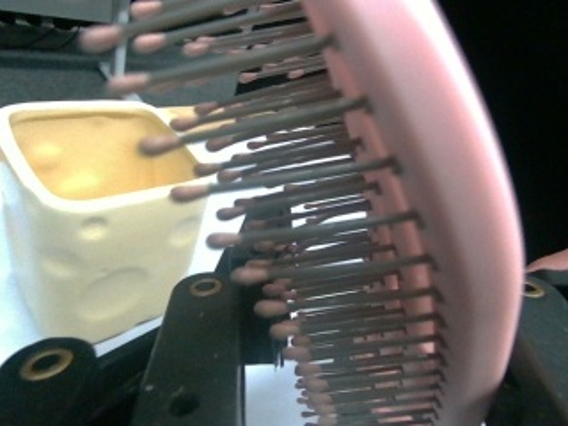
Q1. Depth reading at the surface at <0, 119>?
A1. 18.0 cm.

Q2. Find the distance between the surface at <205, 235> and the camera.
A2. 32.3 cm.

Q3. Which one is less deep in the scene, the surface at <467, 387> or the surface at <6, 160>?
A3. The surface at <467, 387>.

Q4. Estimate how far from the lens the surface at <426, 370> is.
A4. 6.9 cm.

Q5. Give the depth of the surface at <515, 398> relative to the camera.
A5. 5.8 cm.

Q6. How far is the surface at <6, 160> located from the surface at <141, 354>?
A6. 14.5 cm.

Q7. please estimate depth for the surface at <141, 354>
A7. 6.6 cm.

